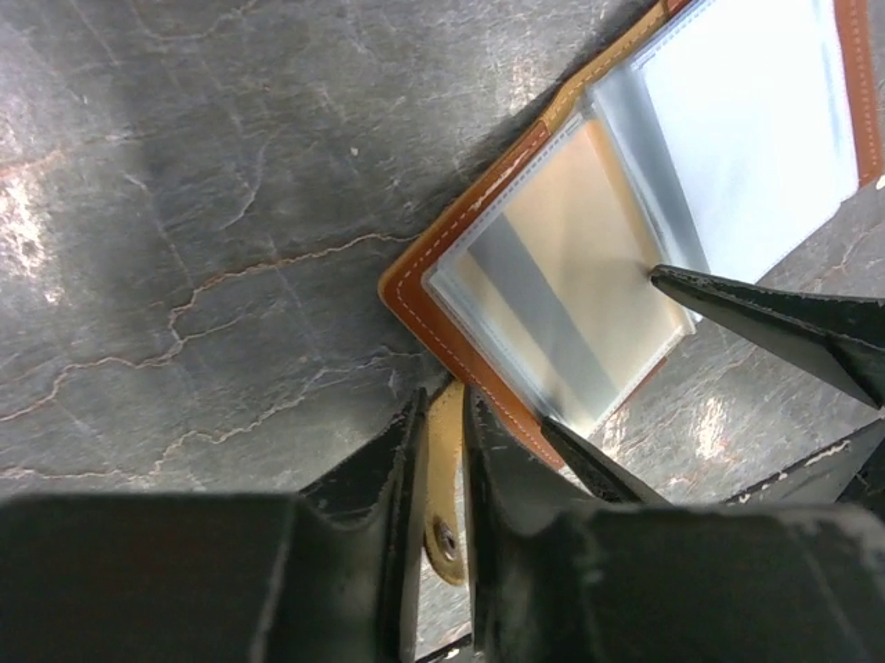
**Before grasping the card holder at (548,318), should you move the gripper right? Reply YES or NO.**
YES

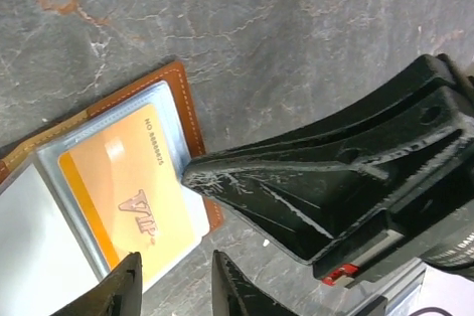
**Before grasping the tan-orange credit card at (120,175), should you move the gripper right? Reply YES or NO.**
NO

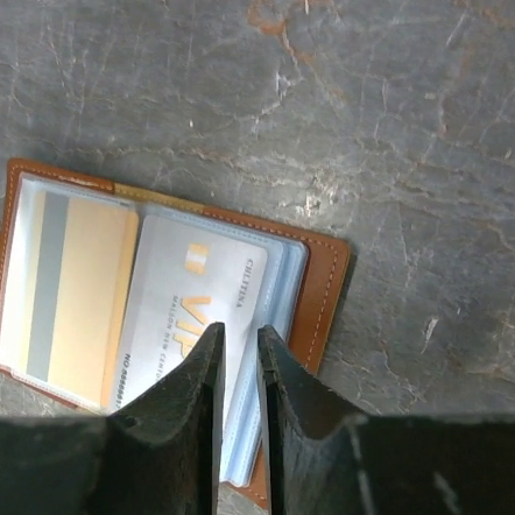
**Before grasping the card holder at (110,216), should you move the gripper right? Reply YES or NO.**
NO

